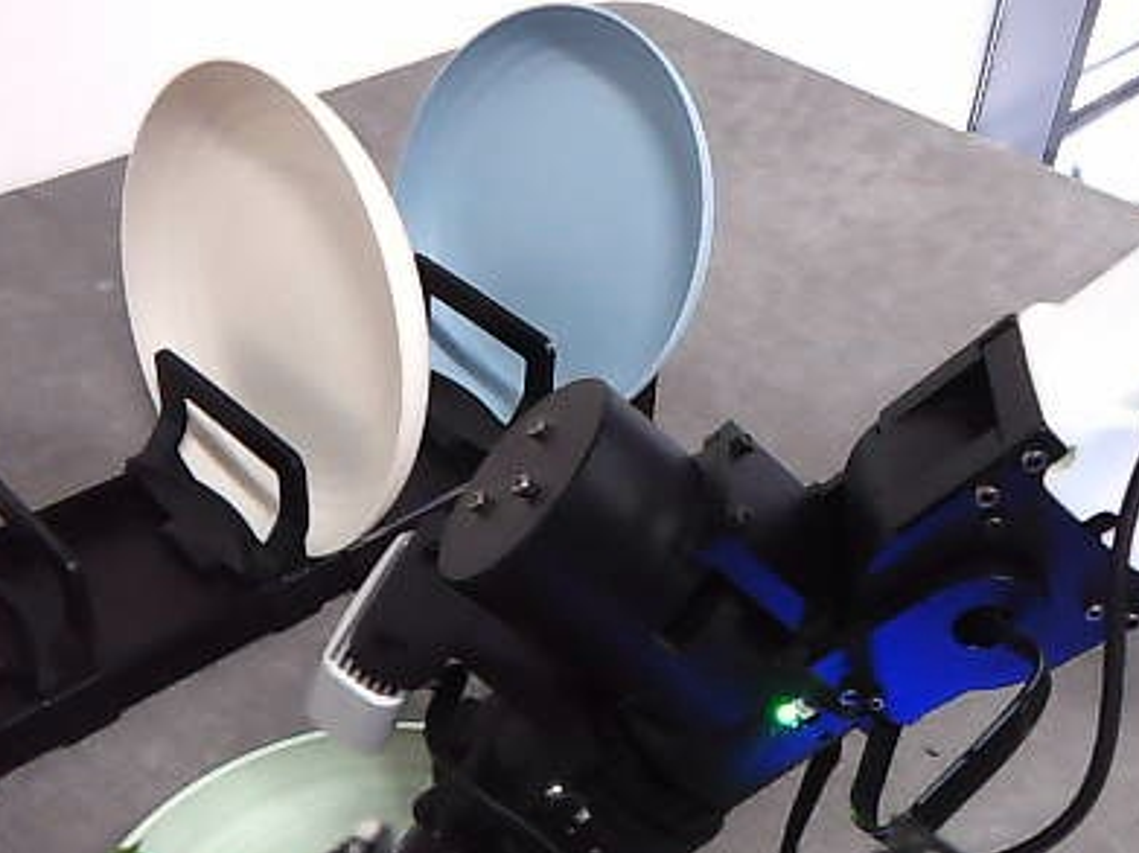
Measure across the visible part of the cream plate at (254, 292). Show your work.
Physical span ≈ 20.0 cm
Opposite edges: (220, 60), (330, 552)
Apparent span = √((330 - 220)² + (552 - 60)²) = 504 px
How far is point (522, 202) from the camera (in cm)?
66.7
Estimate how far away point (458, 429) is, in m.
0.655
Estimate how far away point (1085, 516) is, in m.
0.308
